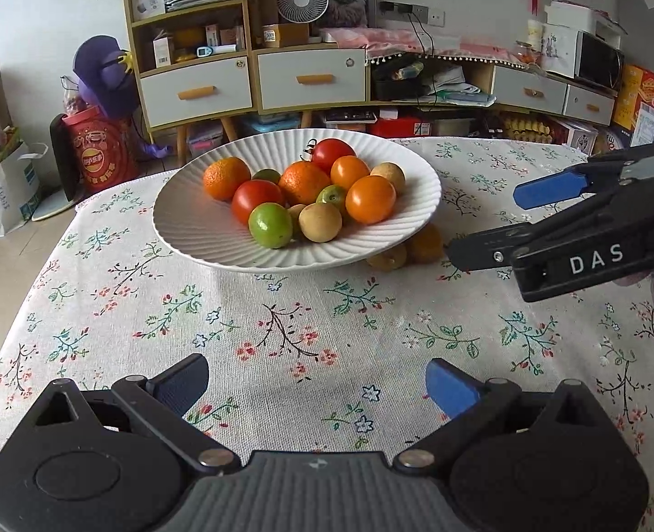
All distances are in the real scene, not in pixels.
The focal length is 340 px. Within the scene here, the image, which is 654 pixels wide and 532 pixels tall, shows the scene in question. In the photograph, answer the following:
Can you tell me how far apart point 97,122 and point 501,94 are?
5.040 feet

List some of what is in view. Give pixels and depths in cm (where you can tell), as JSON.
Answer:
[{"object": "red bucket", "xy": [99, 151], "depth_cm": 98.1}, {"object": "orange fruit", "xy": [426, 244], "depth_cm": 21.8}, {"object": "paper bag", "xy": [3, 187]}, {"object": "floral tablecloth", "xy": [282, 333], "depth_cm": 18.5}, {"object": "drawer cabinet", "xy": [255, 82], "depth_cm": 96.9}, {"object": "small tan fruit", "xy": [389, 258]}]

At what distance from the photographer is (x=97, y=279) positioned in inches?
8.84

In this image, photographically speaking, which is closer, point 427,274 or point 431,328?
point 431,328

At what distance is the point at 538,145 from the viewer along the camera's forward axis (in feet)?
1.422

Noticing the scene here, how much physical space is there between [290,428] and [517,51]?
1.767m

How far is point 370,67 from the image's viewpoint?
1.010 metres

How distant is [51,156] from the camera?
104.6 centimetres

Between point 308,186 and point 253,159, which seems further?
point 253,159

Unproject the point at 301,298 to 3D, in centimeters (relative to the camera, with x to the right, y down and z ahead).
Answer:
(-1.6, 2.0, 20.6)

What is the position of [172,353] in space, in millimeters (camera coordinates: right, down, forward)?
(-88, 49, 175)

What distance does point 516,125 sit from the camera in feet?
4.142

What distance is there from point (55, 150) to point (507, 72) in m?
1.718

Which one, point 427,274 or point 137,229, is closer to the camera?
point 427,274

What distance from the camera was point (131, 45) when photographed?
780 millimetres

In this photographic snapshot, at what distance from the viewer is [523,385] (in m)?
0.151

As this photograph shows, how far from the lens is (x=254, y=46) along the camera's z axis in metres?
0.928
